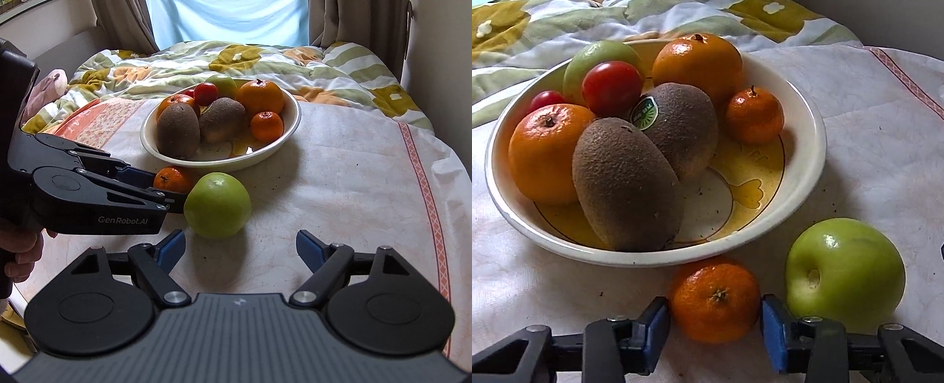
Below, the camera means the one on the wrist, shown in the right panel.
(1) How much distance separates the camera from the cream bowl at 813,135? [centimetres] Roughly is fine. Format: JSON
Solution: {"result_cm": 21}
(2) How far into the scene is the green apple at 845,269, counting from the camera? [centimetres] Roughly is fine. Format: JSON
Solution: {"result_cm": 14}
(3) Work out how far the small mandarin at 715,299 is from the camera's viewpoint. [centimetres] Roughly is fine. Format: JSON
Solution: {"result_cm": 13}
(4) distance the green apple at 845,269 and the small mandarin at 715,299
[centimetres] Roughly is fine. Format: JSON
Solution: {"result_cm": 5}
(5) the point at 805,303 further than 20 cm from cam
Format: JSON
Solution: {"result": false}
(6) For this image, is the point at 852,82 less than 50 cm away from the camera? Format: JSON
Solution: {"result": true}
